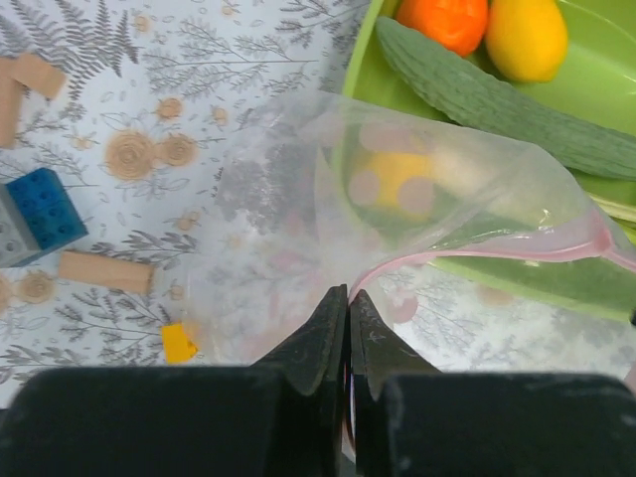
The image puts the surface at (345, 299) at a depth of 13.0 centimetres.
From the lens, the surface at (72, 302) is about 39.5 centimetres away.
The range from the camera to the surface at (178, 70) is 40.4 centimetres.
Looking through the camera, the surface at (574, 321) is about 40.7 centimetres away.
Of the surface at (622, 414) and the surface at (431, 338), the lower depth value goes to the surface at (622, 414).
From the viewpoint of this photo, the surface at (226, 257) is 40.0 centimetres away.
